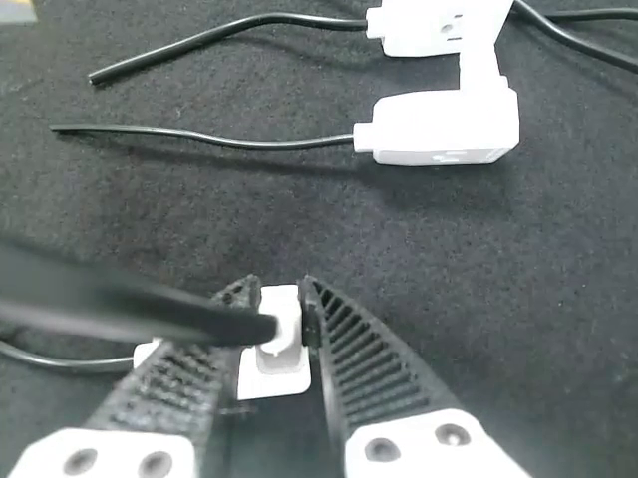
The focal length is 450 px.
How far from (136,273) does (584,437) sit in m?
0.162

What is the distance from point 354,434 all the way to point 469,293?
97 millimetres

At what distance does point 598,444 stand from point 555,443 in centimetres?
1.3

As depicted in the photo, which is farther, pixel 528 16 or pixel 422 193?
pixel 528 16

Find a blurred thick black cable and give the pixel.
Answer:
(111, 300)

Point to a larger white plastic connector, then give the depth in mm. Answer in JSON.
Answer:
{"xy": [444, 123], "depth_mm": 156}

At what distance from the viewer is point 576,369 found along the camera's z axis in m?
0.149

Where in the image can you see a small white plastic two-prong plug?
(274, 351)

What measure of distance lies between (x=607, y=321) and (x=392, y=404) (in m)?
0.110

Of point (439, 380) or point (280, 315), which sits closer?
point (439, 380)

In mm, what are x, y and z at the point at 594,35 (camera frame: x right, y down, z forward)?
(122, -86, 196)

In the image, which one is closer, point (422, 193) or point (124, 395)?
point (124, 395)

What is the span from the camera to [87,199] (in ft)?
0.598

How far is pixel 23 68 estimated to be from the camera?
0.684ft

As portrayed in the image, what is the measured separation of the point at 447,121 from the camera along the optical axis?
0.156m

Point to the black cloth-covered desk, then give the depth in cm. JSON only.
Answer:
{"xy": [558, 280], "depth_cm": 16.0}

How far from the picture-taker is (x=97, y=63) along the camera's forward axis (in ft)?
0.679

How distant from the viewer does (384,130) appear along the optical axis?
0.526ft

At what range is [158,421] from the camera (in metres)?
0.080

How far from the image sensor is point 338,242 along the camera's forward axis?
6.68 inches

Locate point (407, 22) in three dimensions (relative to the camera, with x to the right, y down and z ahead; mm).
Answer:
(38, -84, 181)
